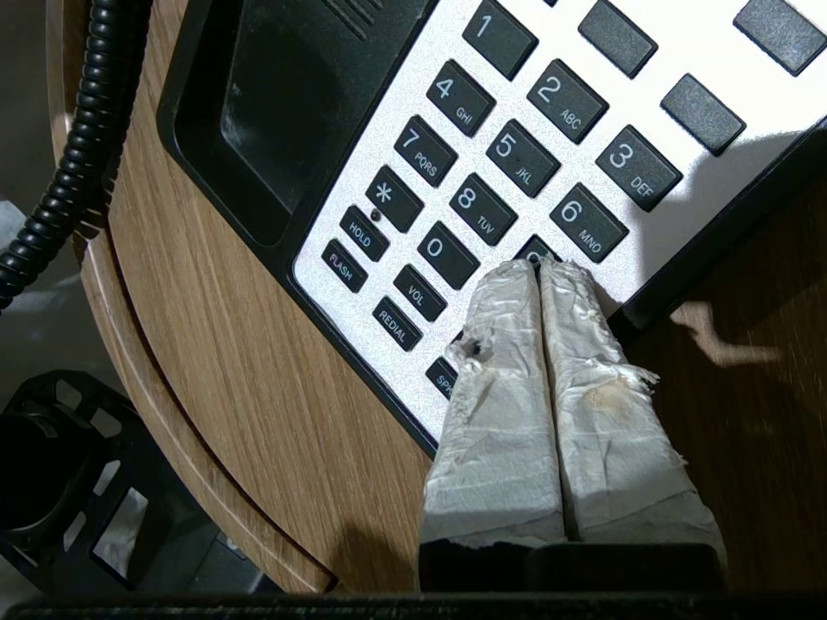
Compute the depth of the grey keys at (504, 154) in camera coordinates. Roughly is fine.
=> about 0.12 m
